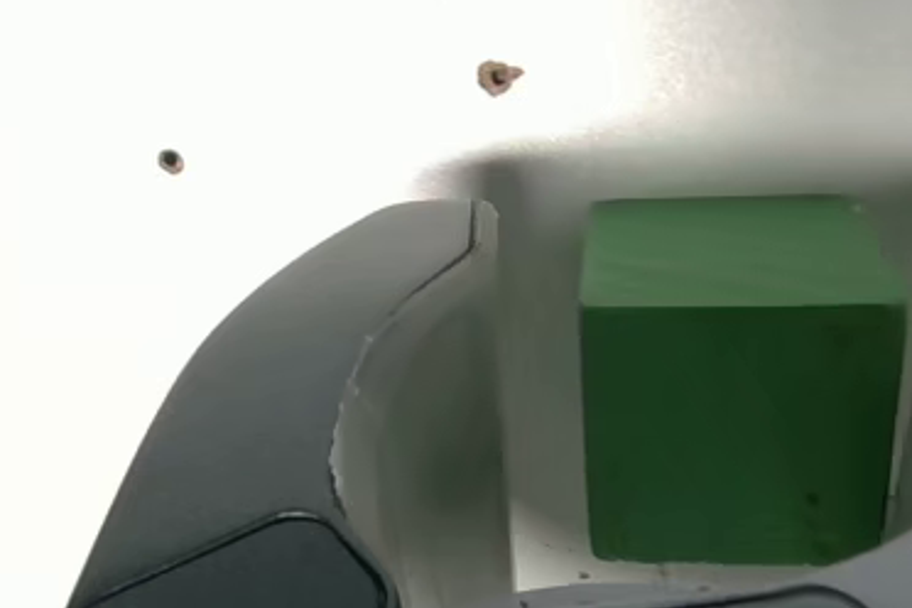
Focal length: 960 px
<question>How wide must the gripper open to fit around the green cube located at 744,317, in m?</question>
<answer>0.039 m.</answer>
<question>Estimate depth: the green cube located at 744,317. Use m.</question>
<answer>0.117 m.</answer>
